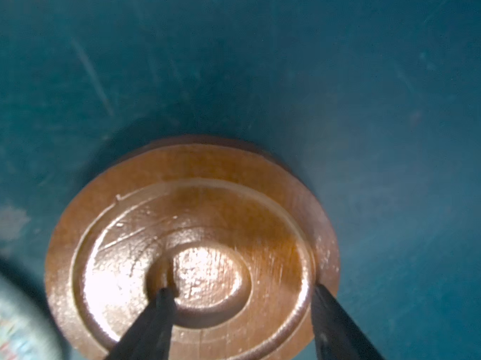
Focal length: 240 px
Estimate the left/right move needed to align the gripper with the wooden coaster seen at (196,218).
1.3 centimeters to the left
